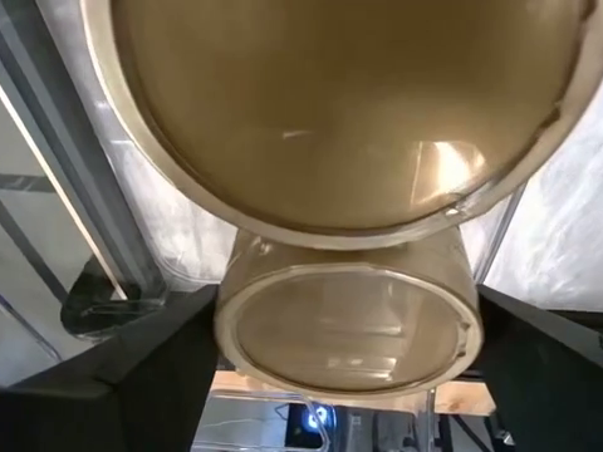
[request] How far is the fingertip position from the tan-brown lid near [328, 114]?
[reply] ~5.8 cm
